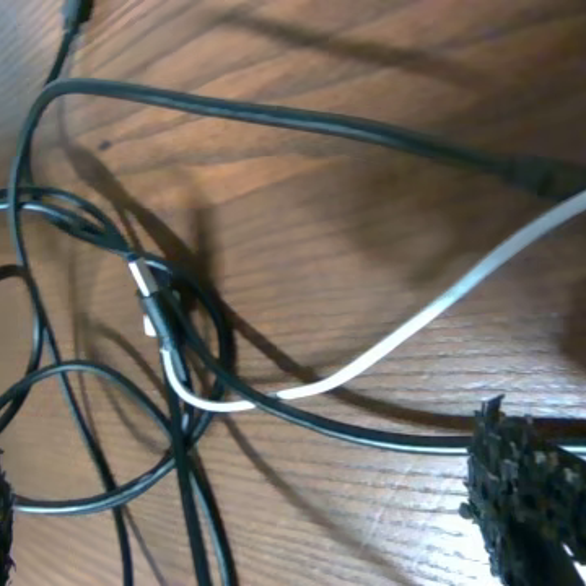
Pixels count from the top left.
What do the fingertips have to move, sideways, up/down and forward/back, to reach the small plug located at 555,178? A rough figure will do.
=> Travel 73 mm to the right, 46 mm up and 42 mm forward.
